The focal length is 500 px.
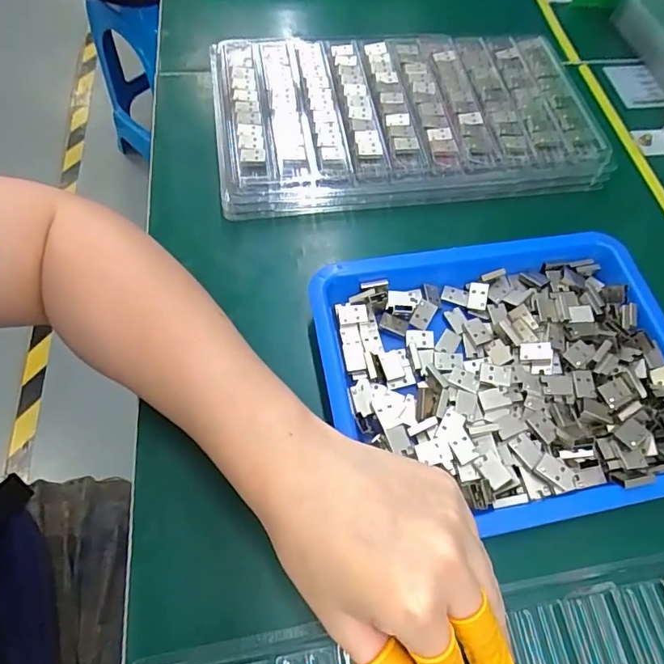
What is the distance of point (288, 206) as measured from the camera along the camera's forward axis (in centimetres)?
36.1

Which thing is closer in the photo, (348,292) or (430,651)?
(430,651)

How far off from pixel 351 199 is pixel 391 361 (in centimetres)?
13.2

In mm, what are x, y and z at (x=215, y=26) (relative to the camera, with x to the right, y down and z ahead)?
(-113, -299, 499)

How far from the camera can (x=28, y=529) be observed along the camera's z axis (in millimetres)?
392

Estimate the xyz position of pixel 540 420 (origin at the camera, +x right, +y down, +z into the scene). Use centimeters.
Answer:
(11.8, 5.0, 27.3)

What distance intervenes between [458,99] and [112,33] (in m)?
1.09

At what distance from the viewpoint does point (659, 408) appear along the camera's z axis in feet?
0.89

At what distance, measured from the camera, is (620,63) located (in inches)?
18.07

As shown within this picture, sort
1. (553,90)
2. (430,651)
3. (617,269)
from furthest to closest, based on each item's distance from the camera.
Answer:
(553,90), (617,269), (430,651)

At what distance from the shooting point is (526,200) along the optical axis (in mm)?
386

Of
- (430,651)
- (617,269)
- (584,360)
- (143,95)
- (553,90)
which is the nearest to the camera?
(430,651)

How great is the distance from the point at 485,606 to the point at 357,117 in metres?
0.33

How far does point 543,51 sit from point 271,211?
0.28m

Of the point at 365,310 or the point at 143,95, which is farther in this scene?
the point at 143,95

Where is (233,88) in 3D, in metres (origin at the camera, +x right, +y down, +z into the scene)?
(-0.075, -0.186, 0.389)

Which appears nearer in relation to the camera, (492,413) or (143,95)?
(492,413)

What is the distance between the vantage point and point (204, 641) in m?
0.23

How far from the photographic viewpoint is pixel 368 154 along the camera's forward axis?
36.5cm

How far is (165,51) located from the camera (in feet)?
1.63

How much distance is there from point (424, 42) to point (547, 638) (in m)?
0.44

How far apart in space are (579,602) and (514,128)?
12.85 inches

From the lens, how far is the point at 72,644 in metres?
0.37
